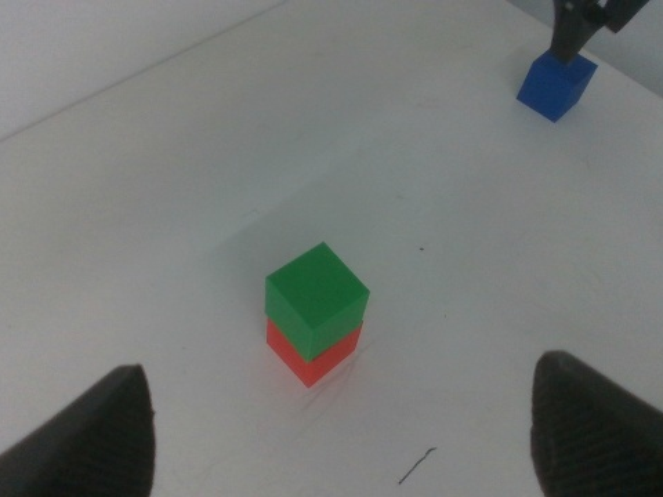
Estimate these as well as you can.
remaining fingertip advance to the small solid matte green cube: 255 mm
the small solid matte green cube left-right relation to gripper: left
